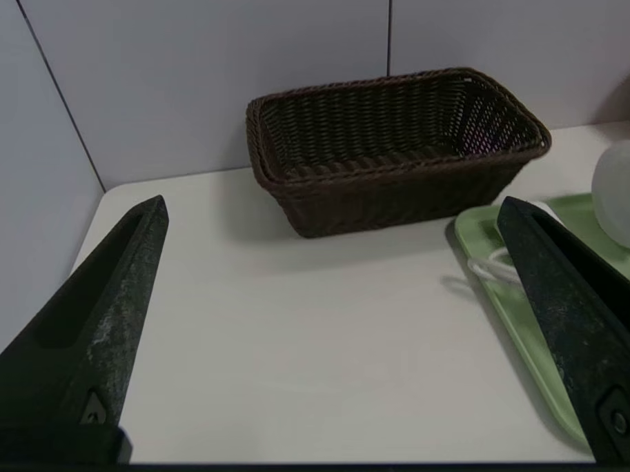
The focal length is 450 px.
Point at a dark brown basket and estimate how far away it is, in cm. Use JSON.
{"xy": [384, 152], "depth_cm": 59.0}
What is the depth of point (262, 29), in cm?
50.8
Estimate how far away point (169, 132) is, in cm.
58.2
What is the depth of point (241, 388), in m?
0.367
